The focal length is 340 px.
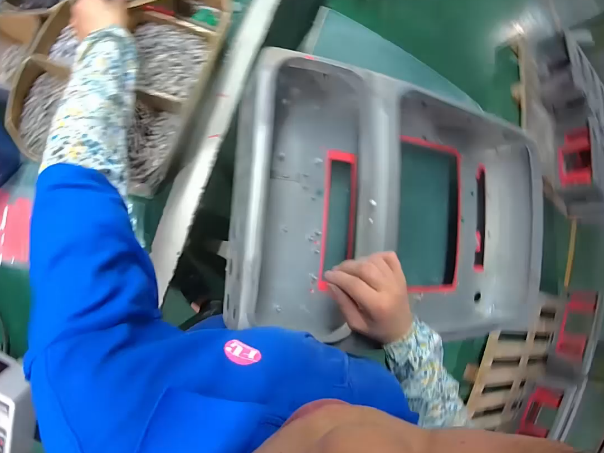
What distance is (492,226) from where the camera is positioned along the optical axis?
26.95 inches

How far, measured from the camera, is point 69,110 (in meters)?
0.254

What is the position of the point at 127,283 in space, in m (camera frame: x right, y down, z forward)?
(-0.129, 0.045, 0.231)

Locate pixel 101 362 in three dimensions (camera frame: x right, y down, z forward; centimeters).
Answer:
(-11.0, 8.0, 16.0)

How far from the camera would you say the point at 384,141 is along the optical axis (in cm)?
44.2

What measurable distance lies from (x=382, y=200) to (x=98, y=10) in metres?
0.442

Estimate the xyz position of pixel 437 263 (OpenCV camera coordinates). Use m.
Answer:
(0.307, 0.084, 0.730)

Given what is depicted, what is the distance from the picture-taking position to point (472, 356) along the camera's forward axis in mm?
1794

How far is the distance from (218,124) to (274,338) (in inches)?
14.78

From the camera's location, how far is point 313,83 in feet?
1.592

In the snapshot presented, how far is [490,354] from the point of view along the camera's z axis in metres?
1.689

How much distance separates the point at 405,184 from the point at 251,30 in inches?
17.08

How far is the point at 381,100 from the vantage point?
444 millimetres

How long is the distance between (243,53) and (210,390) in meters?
0.554

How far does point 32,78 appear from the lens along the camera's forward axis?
1.206 ft

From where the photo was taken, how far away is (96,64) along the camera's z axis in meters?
0.285
